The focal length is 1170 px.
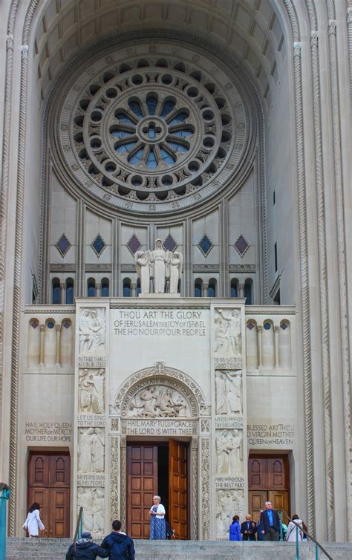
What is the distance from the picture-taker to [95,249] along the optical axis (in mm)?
35219

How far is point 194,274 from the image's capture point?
115 ft

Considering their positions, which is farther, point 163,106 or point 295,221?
point 163,106

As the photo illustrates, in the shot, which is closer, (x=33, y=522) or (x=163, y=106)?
(x=33, y=522)

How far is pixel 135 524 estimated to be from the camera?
94.3ft

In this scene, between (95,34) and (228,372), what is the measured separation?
12.3 meters

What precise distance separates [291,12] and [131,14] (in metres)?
6.13

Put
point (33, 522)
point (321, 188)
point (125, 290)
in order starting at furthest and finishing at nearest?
point (125, 290) > point (321, 188) > point (33, 522)

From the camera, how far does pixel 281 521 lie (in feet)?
86.4

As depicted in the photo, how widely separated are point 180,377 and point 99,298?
9.37ft

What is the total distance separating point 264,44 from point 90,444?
42.8 ft

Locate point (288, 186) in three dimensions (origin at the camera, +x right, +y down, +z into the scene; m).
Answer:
(3.00, -2.51, 31.17)

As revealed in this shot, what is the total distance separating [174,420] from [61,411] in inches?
113

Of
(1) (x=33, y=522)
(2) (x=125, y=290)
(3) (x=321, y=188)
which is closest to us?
(1) (x=33, y=522)

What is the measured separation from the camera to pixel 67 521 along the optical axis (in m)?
29.0

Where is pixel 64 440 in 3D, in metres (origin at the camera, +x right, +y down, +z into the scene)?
(-2.76, 3.98, 29.08)

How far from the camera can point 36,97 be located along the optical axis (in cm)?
3300

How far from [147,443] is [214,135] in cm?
1120

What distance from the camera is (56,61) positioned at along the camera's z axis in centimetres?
3491

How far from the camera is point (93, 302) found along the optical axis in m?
29.5

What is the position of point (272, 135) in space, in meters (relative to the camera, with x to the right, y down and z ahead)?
(2.83, -4.22, 34.16)

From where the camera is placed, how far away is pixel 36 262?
33.5m

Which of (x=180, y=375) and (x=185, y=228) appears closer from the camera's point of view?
(x=180, y=375)
